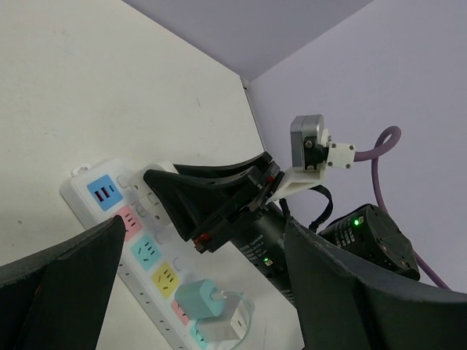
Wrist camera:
The white plastic power strip sideways from the fingers: how far?
a: 0.07 m to the right b: 0.07 m to the left
Answer: b
What depth does the camera see the teal charger at?
a: 0.61 m b: 0.35 m c: 0.21 m d: 1.04 m
Answer: b
In this picture, the teal charger is left of the gripper or right?
a: left b: right
Answer: a
Tell me how much farther the gripper must advance to line up with the white plastic power strip.
a: 0.05 m b: 0.03 m c: 0.08 m d: 0.04 m
Answer: c
